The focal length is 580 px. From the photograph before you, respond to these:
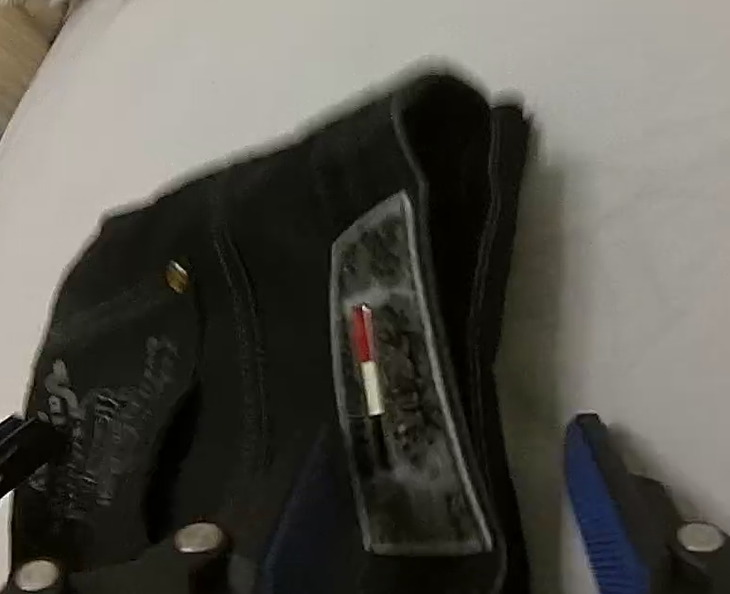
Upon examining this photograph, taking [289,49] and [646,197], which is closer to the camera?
[646,197]

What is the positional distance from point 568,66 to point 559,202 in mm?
72

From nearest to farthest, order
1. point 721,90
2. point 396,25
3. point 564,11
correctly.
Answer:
point 721,90 < point 564,11 < point 396,25

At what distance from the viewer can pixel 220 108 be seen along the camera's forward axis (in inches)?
17.56

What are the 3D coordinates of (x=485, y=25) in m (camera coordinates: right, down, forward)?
(0.060, -0.143, 0.277)

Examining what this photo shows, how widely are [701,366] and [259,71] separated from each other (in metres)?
0.388

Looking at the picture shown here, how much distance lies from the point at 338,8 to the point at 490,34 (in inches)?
6.57

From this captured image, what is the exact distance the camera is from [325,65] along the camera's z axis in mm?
364

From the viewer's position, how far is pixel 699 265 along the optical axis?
16.5 cm

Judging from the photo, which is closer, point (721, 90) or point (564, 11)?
point (721, 90)

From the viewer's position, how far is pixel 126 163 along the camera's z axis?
0.544 metres

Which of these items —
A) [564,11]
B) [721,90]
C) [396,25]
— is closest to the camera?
[721,90]

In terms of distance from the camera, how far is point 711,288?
6.29 inches

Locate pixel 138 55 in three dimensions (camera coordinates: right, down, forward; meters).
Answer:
(-0.314, -0.316, 0.692)

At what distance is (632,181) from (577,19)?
101mm

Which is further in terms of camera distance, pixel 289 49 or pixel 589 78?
pixel 289 49

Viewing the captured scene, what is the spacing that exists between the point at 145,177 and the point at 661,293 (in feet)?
1.487

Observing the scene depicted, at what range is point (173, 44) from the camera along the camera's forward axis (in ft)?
1.994

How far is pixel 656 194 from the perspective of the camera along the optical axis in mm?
184

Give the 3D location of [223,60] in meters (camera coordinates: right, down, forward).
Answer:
(-0.134, -0.212, 0.489)

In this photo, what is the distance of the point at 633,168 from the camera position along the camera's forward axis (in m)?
0.194

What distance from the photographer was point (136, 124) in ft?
1.874

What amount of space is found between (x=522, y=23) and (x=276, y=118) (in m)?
0.180
